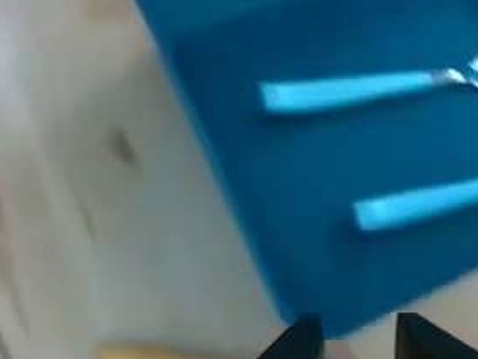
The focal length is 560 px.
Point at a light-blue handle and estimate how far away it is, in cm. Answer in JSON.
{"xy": [293, 97], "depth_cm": 27.4}
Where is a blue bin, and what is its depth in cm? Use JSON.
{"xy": [265, 11], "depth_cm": 29.9}
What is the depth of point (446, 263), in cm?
27.6
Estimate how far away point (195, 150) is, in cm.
27.5
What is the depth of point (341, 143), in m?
0.29
